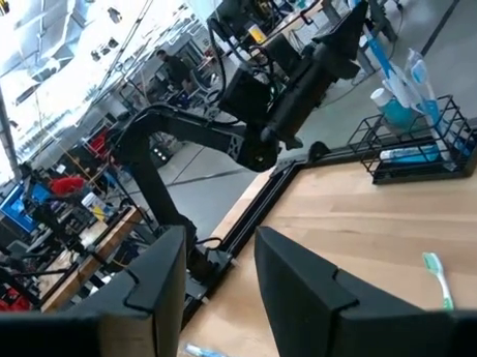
Relative to the jaws, the side-to-side position of the toothbrush near (433, 262) is 298 millimetres to the right.
Along the tool axis, the toothbrush near (433, 262) sits beyond the tool tip by 270 millimetres.
